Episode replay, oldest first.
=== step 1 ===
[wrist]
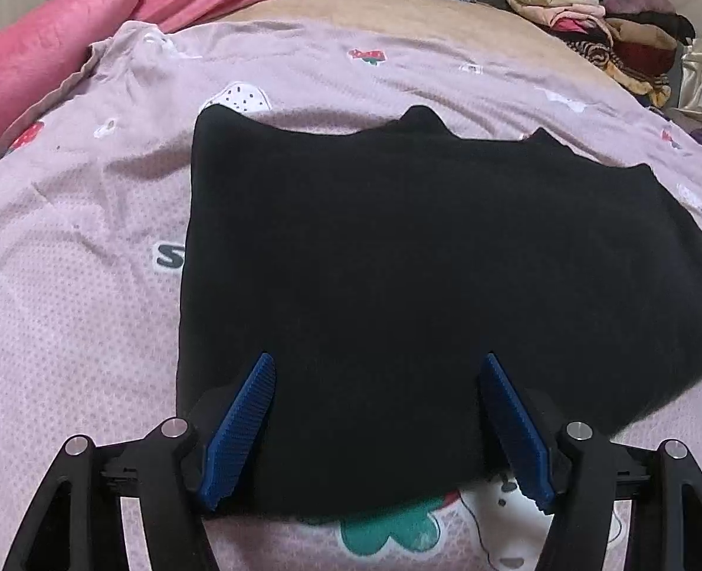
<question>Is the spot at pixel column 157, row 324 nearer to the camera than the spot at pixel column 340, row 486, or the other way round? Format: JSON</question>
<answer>{"answer": "spot at pixel column 340, row 486"}</answer>
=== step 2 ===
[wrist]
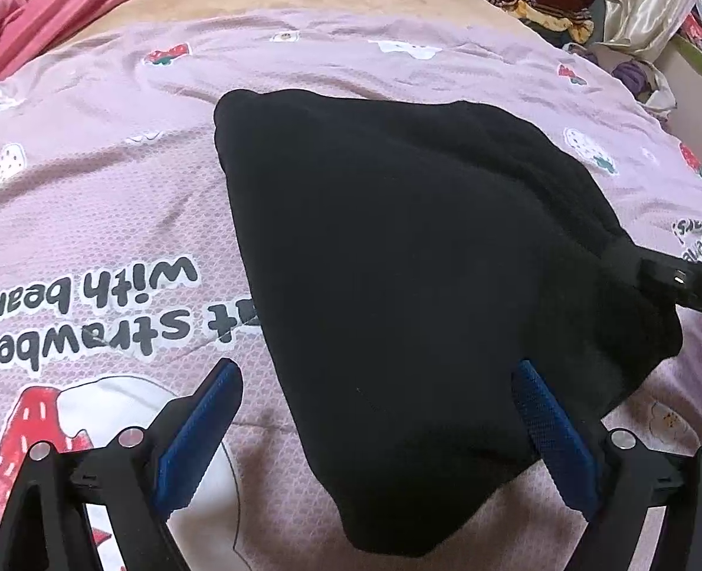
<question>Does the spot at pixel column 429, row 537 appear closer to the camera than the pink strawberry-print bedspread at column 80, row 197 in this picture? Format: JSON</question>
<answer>{"answer": true}</answer>
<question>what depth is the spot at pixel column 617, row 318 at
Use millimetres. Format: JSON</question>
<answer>{"answer_mm": 148}</answer>
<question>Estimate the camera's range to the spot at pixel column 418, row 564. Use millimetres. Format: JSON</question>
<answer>{"answer_mm": 114}</answer>
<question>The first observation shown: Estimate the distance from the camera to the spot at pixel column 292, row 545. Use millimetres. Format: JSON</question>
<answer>{"answer_mm": 107}</answer>
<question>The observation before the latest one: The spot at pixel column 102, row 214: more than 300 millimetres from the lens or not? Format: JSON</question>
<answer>{"answer": false}</answer>
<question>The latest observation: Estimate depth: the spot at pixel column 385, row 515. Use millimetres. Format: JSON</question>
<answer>{"answer_mm": 114}</answer>
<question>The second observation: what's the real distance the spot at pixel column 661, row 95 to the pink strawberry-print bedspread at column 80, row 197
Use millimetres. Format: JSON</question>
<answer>{"answer_mm": 1785}</answer>
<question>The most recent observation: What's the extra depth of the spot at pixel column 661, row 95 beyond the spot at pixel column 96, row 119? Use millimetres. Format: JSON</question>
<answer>{"answer_mm": 687}</answer>
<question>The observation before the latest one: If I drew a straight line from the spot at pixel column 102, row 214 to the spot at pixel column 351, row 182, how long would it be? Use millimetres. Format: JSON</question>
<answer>{"answer_mm": 152}</answer>
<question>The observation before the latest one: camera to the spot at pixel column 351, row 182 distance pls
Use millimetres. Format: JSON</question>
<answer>{"answer_mm": 192}</answer>
